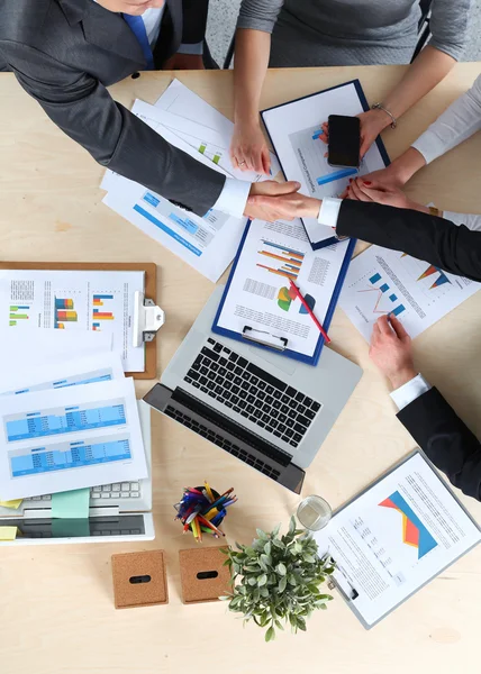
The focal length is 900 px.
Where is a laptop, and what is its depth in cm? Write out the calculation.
Location: (254, 399)
Opposite edges: (169, 367), (330, 426)
Span in pixels = sqrt((330 - 169)^2 + (426 - 367)^2) = 171 px
Actual span: about 32.2 cm
Distance from the camera = focal length * actual span / span in pixels = 900 * 32.2 / 171 = 169.5 cm
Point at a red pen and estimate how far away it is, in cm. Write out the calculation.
Location: (309, 311)
Opposite edges: (289, 279), (328, 343)
Span in pixels = sqrt((328 - 289)^2 + (343 - 279)^2) = 75 px
Actual span: about 14.2 cm
Distance from the camera = focal length * actual span / span in pixels = 900 * 14.2 / 75 = 170.4 cm
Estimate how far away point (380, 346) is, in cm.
168.3
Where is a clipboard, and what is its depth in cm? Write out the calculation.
Location: (308, 97)
Opposite edges: (317, 249), (330, 88)
Span in pixels = sqrt((330 - 317)^2 + (249 - 88)^2) = 162 px
Actual span: about 31.1 cm
Distance from the camera = focal length * actual span / span in pixels = 900 * 31.1 / 162 = 172.8 cm
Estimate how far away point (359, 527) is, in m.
1.673
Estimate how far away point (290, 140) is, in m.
1.764
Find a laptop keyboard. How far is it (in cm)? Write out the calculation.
Location: (253, 392)
Opposite edges: (196, 358), (308, 426)
Span in pixels = sqrt((308 - 196)^2 + (426 - 358)^2) = 131 px
Actual span: about 24.6 cm
Distance from the camera = focal length * actual span / span in pixels = 900 * 24.6 / 131 = 169.0 cm
